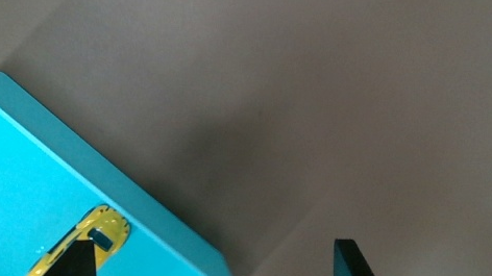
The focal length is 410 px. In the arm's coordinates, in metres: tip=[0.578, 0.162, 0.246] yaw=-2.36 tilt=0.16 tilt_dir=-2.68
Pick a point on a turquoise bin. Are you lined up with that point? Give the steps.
Turquoise bin: pixel (0, 178)
Spot straight below the gripper: (193, 122)
Error right in the picture ≈ -0.185 m
Error up in the picture ≈ -0.045 m
Picture right, in the arm's axes = (cos(yaw), sin(yaw)) = (cos(-2.36), sin(-2.36)) = (-0.710, -0.704)
Picture up, in the arm's axes = (-sin(yaw), cos(yaw)) = (0.704, -0.710)
Move = error right * picture right + error up * picture up = -0.185 * (-0.710, -0.704) + (-0.045) * (0.704, -0.710) = (0.100, 0.162) m
New position = tip + move = (0.578, 0.162) + (0.100, 0.162) = (0.678, 0.324) m
Length of the move = sqrt(0.100^2 + 0.162^2) = 0.190 m
Lined up (within 0.02 m)? 0.190 >= 0.02, so no
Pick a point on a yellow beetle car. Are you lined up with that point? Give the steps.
Yellow beetle car: pixel (104, 227)
Spot straight below the gripper: (193, 122)
Error right in the picture ≈ -0.085 m
Error up in the picture ≈ -0.086 m
Picture right, in the arm's axes = (cos(yaw), sin(yaw)) = (cos(-2.36), sin(-2.36)) = (-0.710, -0.704)
Picture up, in the arm's axes = (-sin(yaw), cos(yaw)) = (0.704, -0.710)
Move = error right * picture right + error up * picture up = -0.085 * (-0.710, -0.704) + (-0.086) * (0.704, -0.710) = (0.000, 0.121) m
New position = tip + move = (0.578, 0.162) + (0.000, 0.121) = (0.578, 0.283) m
Length of the move = sqrt(0.000^2 + 0.121^2) = 0.121 m
Lined up (within 0.02 m)? 0.121 >= 0.02, so no
